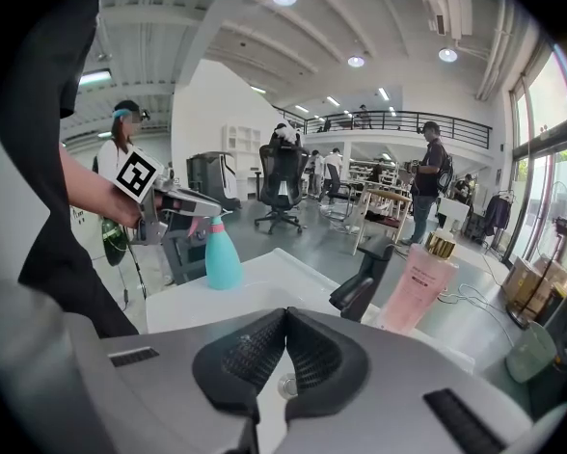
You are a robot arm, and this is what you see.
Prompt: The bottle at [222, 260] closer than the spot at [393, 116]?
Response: yes

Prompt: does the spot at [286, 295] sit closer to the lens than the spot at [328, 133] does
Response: yes

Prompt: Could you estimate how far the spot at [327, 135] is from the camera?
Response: 5.93 m

